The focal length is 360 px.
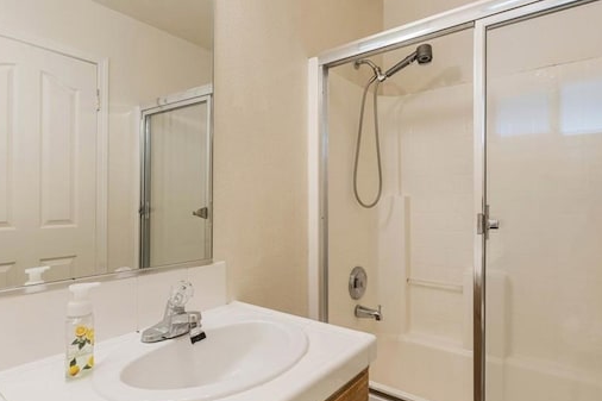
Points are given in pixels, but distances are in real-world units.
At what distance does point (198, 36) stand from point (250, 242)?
676 millimetres

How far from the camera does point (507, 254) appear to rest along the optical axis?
164 centimetres

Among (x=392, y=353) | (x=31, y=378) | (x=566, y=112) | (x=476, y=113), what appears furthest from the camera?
(x=392, y=353)

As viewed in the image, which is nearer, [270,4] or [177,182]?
[177,182]

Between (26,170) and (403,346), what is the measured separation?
5.91 ft

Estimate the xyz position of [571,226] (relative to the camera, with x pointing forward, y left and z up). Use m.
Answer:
(1.56, -1.18, -0.11)

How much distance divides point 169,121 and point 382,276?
1.46m

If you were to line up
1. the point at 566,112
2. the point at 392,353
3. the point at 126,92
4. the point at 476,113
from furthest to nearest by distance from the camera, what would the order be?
1. the point at 392,353
2. the point at 566,112
3. the point at 476,113
4. the point at 126,92

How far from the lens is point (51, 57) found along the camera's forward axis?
80 cm

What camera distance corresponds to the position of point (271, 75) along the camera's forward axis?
1375 mm

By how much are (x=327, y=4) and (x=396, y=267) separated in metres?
1.39

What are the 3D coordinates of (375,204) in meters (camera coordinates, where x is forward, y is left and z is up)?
(2.04, -0.42, -0.02)

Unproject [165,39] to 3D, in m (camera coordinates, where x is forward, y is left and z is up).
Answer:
(1.04, 0.38, 0.46)

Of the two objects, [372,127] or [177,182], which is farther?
[372,127]

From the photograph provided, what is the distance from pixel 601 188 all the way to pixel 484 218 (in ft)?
2.26

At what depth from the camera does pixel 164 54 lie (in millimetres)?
1030

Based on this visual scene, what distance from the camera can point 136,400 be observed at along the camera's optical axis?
22.6 inches

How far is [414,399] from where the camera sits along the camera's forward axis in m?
1.31

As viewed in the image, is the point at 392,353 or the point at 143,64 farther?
the point at 392,353

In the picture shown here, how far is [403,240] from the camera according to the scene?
2.00m

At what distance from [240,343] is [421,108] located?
5.21 feet

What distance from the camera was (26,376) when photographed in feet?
2.27

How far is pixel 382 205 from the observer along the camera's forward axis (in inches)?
81.4
